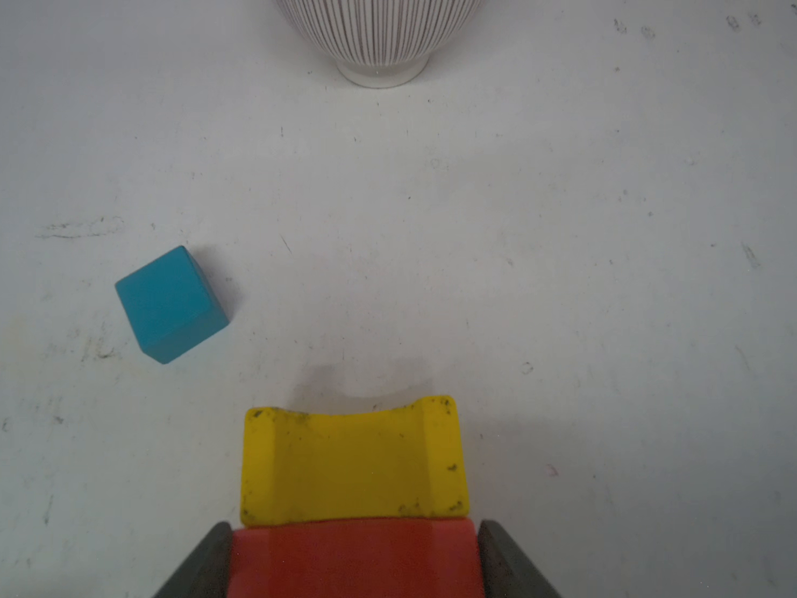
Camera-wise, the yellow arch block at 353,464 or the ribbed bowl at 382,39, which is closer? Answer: the yellow arch block
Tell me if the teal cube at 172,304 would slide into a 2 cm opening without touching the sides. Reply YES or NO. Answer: NO
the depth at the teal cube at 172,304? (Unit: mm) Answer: 128 mm
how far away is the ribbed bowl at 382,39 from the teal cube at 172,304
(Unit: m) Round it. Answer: 0.12 m
